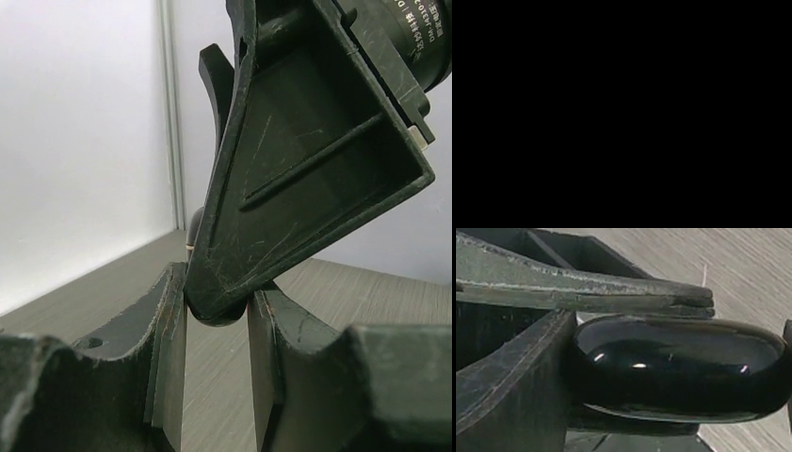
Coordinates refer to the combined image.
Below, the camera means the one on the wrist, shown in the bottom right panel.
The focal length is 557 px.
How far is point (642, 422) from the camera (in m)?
0.149
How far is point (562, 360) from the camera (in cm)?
13.0
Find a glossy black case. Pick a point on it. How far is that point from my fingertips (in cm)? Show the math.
Where the fingertips would meet: pixel (678, 334), depth ~ 14.9 cm
Glossy black case: pixel (676, 370), depth ~ 12.1 cm
Ahead = object depth - fingertip depth = 12.1 - 14.9 = -2.8 cm
Right of the fingertips ~ 0.0 cm
Down from the fingertips ~ 0.5 cm
Total distance = sqrt(ahead**2 + right**2 + down**2) = sqrt((-2.8)**2 + 0.0**2 + 0.5**2) = 2.8 cm
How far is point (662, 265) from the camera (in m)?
0.483
